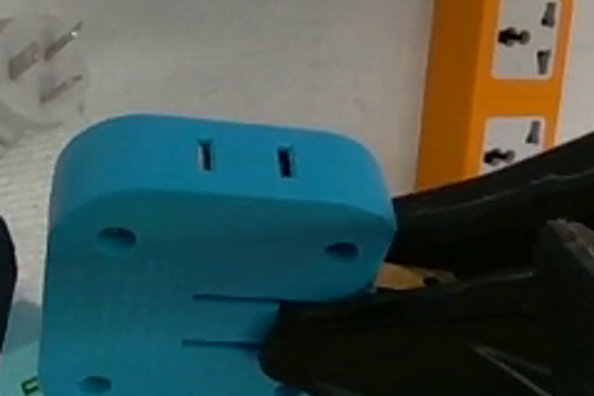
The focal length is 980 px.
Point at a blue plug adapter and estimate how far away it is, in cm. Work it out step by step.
Position in the image: (214, 268)
Opposite edges: (45, 261), (373, 287)
Apparent size = sqrt((373 - 45)^2 + (287 - 261)^2) = 329 px
Physical size: about 5.5 cm
Distance from the camera = focal length * physical size / apparent size = 980 * 5.5 / 329 = 16.4 cm
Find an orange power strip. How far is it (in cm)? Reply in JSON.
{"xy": [496, 107], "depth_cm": 39.4}
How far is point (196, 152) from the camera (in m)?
0.151
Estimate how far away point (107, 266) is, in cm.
15.3
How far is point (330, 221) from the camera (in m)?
0.153
